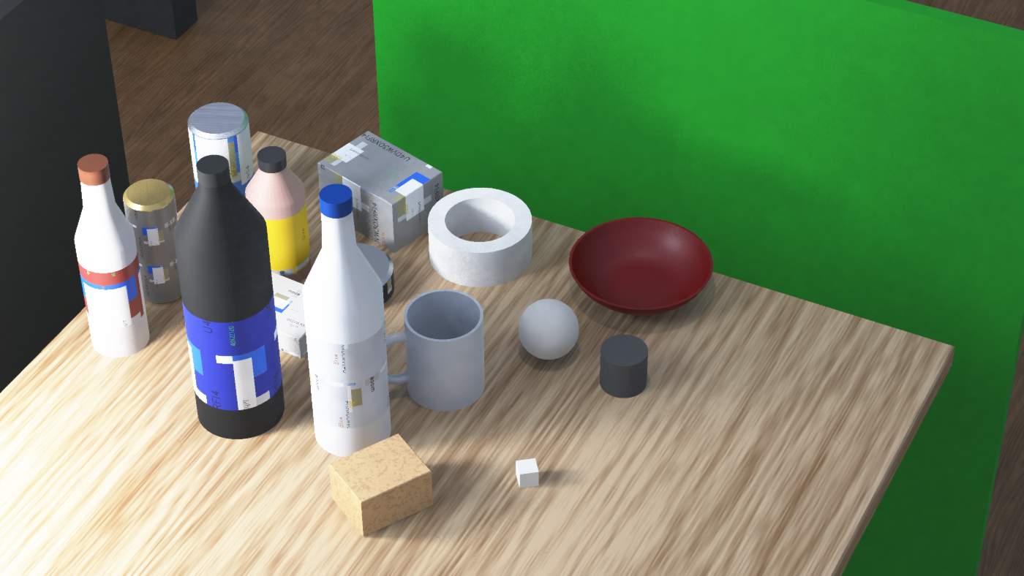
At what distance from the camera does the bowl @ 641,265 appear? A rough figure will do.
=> Around 244 cm.
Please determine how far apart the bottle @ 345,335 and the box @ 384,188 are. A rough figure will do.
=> Around 36 cm.
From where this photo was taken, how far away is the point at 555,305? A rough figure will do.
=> Around 230 cm.
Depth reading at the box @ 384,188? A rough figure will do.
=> Around 244 cm.
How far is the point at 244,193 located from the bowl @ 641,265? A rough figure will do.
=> Around 45 cm.
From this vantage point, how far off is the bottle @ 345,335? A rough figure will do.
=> Around 212 cm.
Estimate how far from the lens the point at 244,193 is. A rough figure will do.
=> Around 249 cm.
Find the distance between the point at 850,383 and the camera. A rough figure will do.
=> Around 230 cm.
